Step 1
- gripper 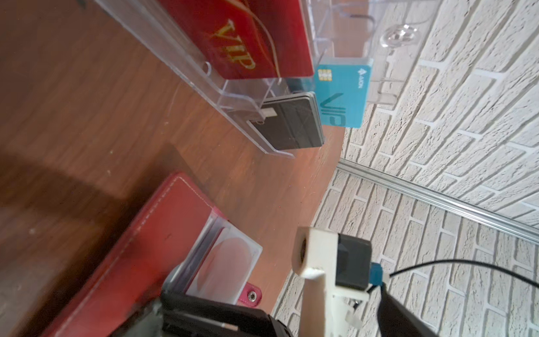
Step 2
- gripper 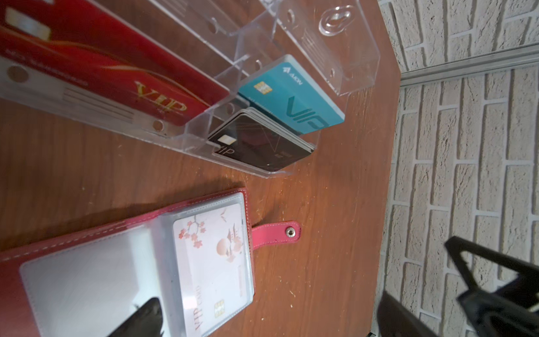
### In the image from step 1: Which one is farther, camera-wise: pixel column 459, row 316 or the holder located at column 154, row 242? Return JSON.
{"value": "pixel column 459, row 316"}

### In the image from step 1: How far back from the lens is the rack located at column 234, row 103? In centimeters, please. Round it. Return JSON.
{"value_cm": 13}

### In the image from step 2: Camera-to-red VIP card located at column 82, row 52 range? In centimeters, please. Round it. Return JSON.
{"value_cm": 9}

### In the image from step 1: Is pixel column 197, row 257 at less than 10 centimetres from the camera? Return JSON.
{"value": false}

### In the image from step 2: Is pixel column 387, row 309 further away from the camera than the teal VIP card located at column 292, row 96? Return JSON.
{"value": false}

